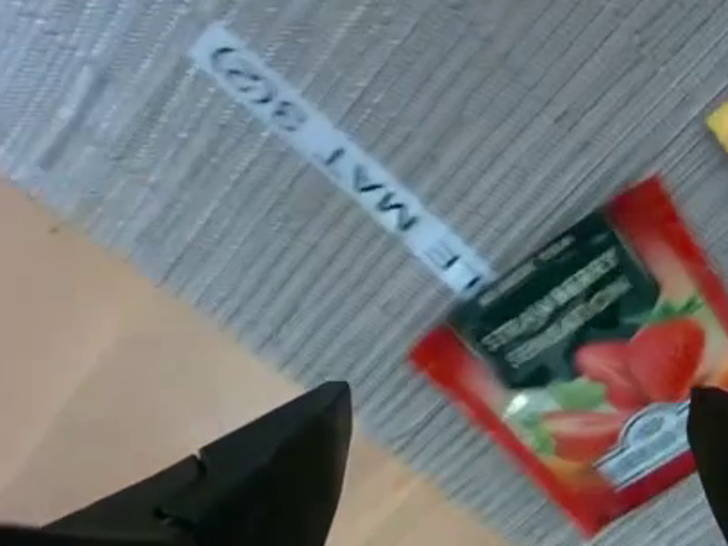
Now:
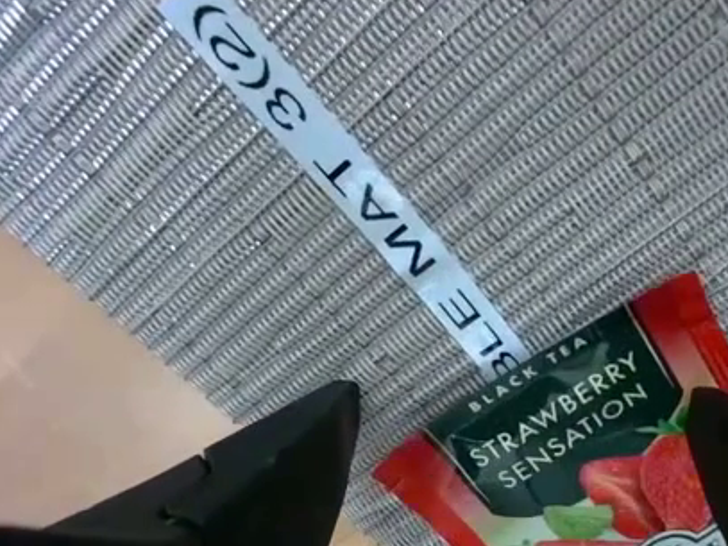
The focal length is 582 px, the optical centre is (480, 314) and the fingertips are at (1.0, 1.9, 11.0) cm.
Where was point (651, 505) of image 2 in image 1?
[639, 383]
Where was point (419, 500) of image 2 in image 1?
[442, 381]
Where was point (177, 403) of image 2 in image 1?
[235, 362]
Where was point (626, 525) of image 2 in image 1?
[618, 399]
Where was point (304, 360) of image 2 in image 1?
[326, 315]
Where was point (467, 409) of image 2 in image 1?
[477, 304]
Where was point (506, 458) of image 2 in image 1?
[512, 343]
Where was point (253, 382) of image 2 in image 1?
[289, 337]
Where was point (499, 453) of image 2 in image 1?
[506, 339]
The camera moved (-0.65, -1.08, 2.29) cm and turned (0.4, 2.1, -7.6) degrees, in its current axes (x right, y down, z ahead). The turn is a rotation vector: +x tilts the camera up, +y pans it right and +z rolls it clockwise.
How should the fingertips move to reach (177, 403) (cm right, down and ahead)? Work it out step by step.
Match in image 1: (235, 362)
Lens distortion: small
With the camera's turn undone = (235, 362) rotated by (-0.4, -2.1, 7.6) degrees = (205, 332)
Disparity in y = 332 - 403 = -71 px
Pixels from centre = 332 - 314 = 18 px
Depth = (focal length * move down - pixels from centre * move ahead) / disparity = (582 * (-1.08) - 18 * 2.29) / (-71) = (-628.56 - 41.22) / (-71) = -669.78 / (-71) = 9.4 cm
Right of the camera = (x - centre x) * depth / focal length = (177 - 480) * 9.4 / 582 = -4.9 cm
Down from the camera = (y - centre y) * depth / focal length = (403 - 314) * 9.4 / 582 = 1.4 cm
From the fingertips = (right, down, depth) - fingertips = (-4.9, 1.4, 9.4) - (1.0, 1.9, 11.0) = (-5.9, -0.5, -1.6) cm
Between the fingers? no
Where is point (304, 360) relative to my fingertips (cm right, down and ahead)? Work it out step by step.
Match in image 1: (326, 315)
Lens distortion: small
With the camera's turn undone = (326, 315) rotated by (-0.4, -2.1, 7.6) degrees = (304, 297)
Disparity in y = 297 - 360 = -63 px
Pixels from centre = 297 - 314 = -17 px
Depth = (focal length * move down - pixels from centre * move ahead) / disparity = (582 * (-1.08) - (-17) * 2.29) / (-63) = (-628.56 - (-38.93)) / (-63) = -589.63 / (-63) = 9.4 cm
Right of the camera = (x - centre x) * depth / focal length = (304 - 480) * 9.4 / 582 = -2.8 cm
Down from the camera = (y - centre y) * depth / focal length = (360 - 314) * 9.4 / 582 = 0.7 cm
From the fingertips = (right, down, depth) - fingertips = (-2.8, 0.7, 9.4) - (1.0, 1.9, 11.0) = (-3.8, -1.2, -1.6) cm
Between the fingers? maybe
